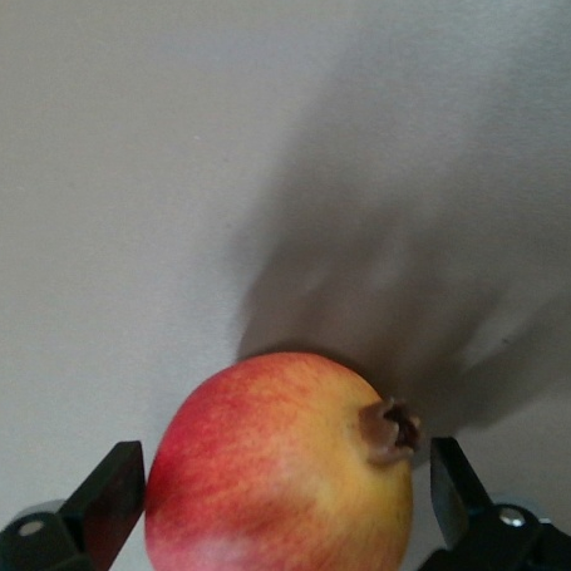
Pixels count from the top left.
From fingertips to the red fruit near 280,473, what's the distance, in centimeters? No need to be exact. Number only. 5
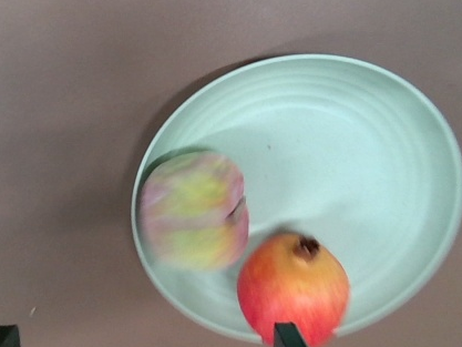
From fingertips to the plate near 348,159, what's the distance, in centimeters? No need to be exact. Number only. 20
